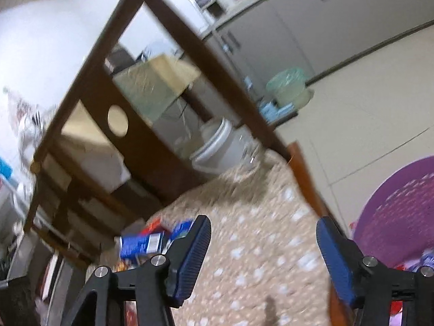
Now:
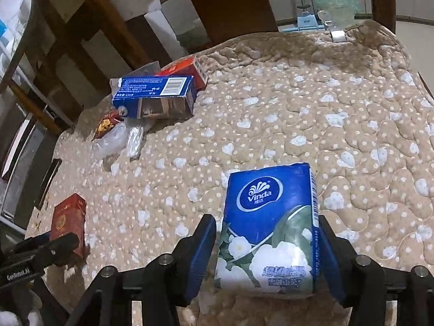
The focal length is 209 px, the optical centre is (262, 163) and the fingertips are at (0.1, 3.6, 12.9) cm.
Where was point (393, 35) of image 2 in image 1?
[277, 154]
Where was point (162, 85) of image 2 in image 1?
[146, 243]
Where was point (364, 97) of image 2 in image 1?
[256, 227]
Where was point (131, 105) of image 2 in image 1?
[132, 258]
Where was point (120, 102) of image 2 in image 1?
[125, 257]
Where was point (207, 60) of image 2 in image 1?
[171, 215]
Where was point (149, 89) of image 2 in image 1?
[139, 247]
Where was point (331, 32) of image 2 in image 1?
[244, 163]
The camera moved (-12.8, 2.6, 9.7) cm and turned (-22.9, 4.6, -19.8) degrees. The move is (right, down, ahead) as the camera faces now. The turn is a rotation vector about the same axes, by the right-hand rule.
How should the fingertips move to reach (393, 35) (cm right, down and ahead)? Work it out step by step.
Same point in image 1: (277, 154)
Lens distortion: too large to triangulate
Depth ~ 16.6 cm
Right of the camera ~ 14.6 cm
Down from the camera ~ -14.3 cm
Offset = (right, down, depth) - fingertips = (14.6, -14.3, 16.6) - (0.1, 3.6, 12.9) = (14.5, -17.9, 3.7) cm
Between the fingers? no
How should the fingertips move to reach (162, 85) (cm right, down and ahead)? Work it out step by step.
Same point in image 1: (146, 243)
Lens distortion: too large to triangulate
Depth ~ 21.5 cm
Right of the camera ~ -11.9 cm
Down from the camera ~ -9.3 cm
Offset = (right, down, depth) - fingertips = (-11.9, -9.3, 21.5) - (0.1, 3.6, 12.9) = (-12.0, -12.9, 8.6) cm
Between the fingers? no
